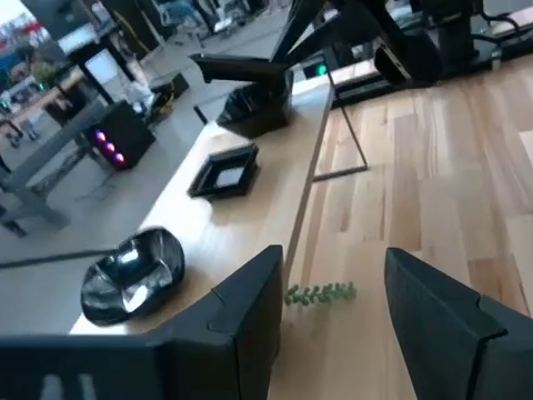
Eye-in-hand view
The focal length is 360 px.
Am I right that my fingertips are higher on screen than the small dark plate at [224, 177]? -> no
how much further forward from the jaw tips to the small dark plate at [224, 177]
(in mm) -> 256 millimeters
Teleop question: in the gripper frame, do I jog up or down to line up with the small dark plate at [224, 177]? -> down
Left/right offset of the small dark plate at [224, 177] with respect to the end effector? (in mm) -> left: 95 millimeters
